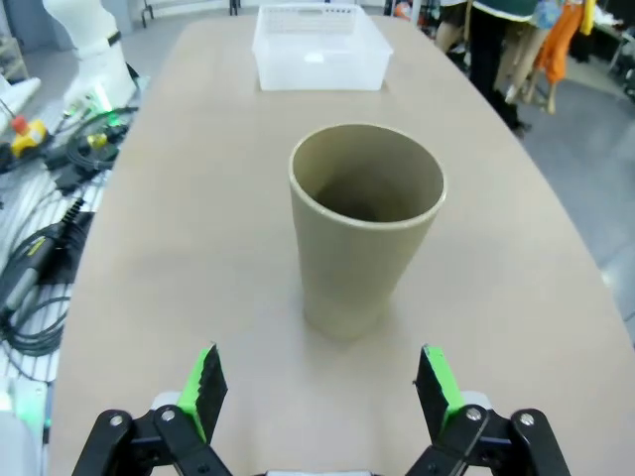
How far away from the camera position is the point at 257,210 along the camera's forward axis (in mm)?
373

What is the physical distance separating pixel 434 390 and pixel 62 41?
4310 millimetres

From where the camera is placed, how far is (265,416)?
250 millimetres

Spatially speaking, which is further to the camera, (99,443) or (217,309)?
(217,309)

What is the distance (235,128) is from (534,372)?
45.5 centimetres

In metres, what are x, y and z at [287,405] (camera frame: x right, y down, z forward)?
(-0.024, 0.118, 0.257)

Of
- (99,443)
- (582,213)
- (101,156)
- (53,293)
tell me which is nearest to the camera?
(99,443)

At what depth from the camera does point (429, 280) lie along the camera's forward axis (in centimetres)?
33.0

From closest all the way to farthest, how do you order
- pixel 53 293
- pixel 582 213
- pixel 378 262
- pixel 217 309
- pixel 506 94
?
pixel 378 262 → pixel 217 309 → pixel 53 293 → pixel 582 213 → pixel 506 94

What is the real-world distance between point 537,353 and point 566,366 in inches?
1.44

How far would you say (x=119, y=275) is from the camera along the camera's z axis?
31.7cm

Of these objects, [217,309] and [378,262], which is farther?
[217,309]

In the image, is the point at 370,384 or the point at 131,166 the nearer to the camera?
the point at 370,384

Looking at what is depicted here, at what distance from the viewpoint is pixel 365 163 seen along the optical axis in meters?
0.228

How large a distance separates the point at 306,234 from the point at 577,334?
12.06 inches

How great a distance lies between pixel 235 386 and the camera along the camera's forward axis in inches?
10.36

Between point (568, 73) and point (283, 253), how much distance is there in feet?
14.319

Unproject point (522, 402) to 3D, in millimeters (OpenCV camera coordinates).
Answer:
(176, 132, 258)

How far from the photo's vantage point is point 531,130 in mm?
2110

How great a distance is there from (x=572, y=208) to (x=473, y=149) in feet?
5.700

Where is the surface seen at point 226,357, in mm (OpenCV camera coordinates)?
(-75, 87, 278)

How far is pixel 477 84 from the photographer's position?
1739 millimetres

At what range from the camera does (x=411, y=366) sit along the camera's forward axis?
0.279 m
